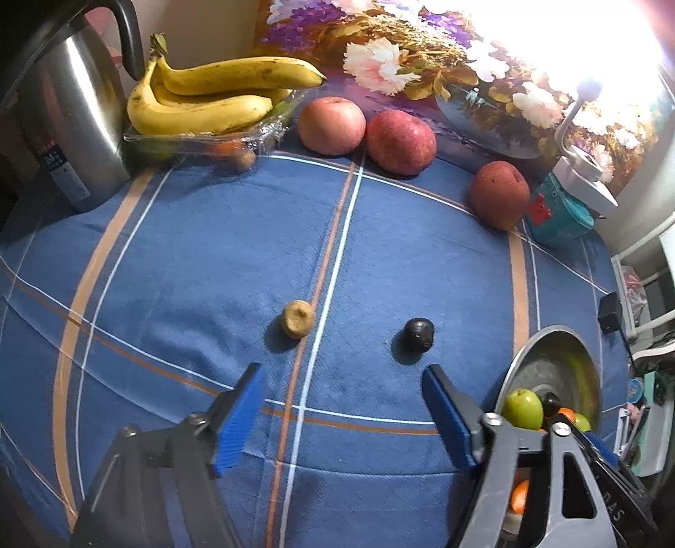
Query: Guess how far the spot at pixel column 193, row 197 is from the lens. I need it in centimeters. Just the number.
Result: 20.9
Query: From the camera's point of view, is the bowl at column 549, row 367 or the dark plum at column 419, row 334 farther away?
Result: bowl
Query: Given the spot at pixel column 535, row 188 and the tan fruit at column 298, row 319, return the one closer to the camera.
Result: tan fruit at column 298, row 319
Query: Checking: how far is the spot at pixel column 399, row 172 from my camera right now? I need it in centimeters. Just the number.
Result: 25.2
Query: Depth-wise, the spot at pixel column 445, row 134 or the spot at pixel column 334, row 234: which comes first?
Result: spot at pixel column 334, row 234
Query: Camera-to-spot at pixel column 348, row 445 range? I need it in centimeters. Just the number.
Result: 16.6
